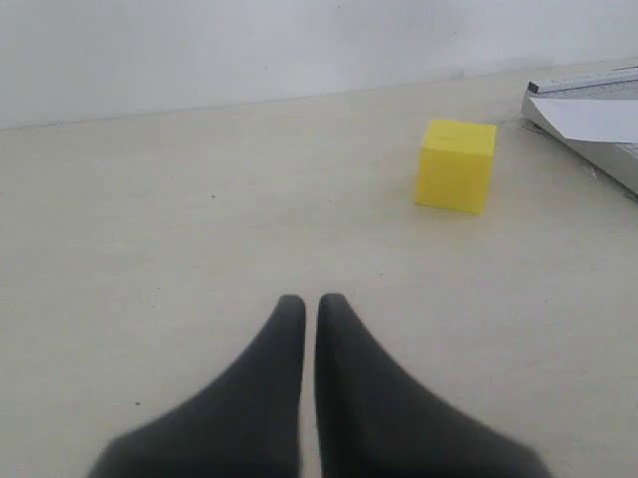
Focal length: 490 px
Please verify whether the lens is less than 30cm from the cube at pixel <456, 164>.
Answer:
No.
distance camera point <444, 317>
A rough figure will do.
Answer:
I'd estimate 33cm.
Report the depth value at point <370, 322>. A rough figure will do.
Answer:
The depth is 33cm.
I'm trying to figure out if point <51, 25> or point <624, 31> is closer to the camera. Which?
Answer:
point <51, 25>
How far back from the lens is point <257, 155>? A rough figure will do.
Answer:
The camera is 54cm from point <257, 155>.
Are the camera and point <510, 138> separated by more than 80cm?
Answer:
No.
